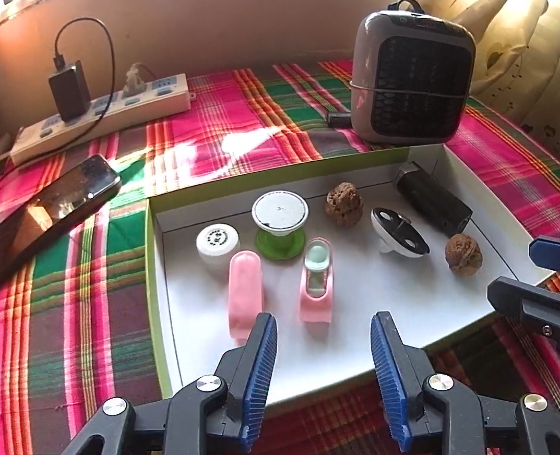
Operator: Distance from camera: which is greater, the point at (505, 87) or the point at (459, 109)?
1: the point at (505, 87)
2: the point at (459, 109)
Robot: 1
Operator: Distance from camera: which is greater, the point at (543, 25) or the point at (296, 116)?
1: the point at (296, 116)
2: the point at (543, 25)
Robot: 2
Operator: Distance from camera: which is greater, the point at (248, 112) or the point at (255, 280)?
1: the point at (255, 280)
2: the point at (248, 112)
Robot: 2
